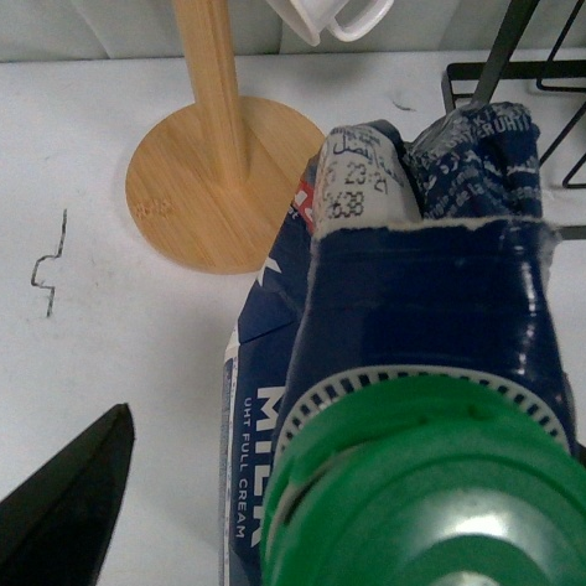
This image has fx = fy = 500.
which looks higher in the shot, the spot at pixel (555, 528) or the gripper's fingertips the gripper's fingertips
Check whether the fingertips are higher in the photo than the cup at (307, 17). no
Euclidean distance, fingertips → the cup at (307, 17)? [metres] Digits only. 0.160
